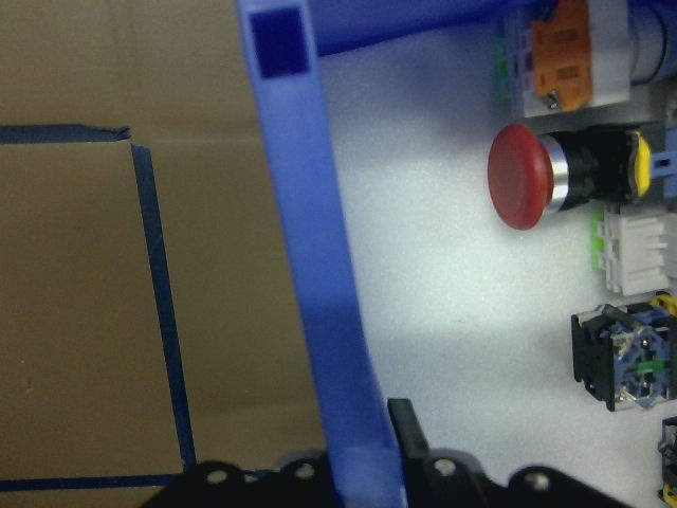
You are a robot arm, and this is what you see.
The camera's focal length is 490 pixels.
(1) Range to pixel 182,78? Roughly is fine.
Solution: around 10 inches
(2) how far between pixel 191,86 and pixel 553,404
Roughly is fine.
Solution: around 11 inches
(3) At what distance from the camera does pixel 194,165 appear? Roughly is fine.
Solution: around 11 inches
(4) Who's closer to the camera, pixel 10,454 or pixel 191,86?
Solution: pixel 191,86
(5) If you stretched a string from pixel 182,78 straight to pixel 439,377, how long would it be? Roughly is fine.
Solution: around 9 inches
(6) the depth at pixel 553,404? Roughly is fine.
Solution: around 11 inches
